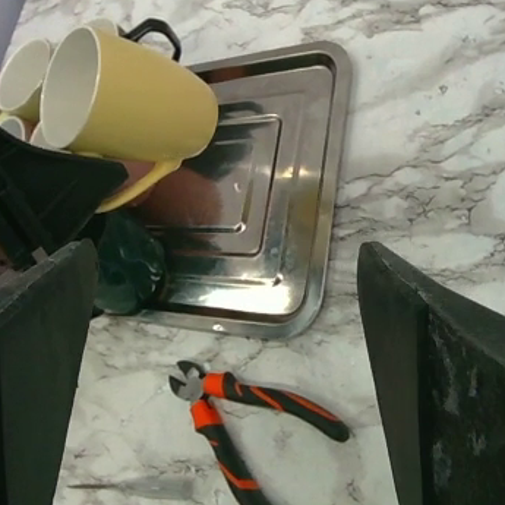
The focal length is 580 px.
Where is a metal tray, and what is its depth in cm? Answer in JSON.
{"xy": [239, 217], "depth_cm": 50.3}
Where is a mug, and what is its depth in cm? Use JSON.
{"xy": [116, 103], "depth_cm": 34.8}
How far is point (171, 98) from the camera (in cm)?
37.4
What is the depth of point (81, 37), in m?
0.375
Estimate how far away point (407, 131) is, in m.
0.446
